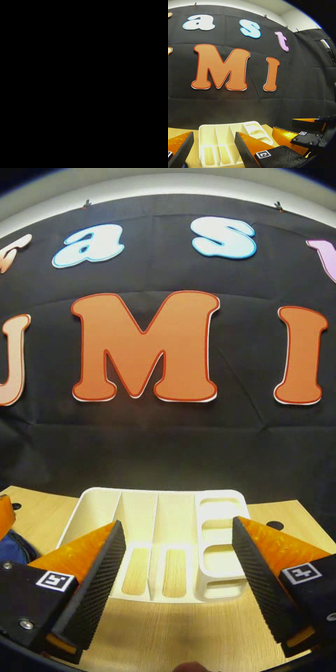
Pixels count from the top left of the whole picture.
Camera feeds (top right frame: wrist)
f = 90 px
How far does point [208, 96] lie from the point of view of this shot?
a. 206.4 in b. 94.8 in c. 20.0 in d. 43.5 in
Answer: c.
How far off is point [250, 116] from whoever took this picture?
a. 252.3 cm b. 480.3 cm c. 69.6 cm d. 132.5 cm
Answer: c.
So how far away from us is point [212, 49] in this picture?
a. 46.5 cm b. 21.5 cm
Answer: a.
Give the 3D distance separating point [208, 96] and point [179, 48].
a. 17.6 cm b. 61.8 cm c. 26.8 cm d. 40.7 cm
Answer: d.
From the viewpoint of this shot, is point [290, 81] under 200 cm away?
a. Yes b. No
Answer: a.
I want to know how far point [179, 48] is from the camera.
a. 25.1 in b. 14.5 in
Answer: b.
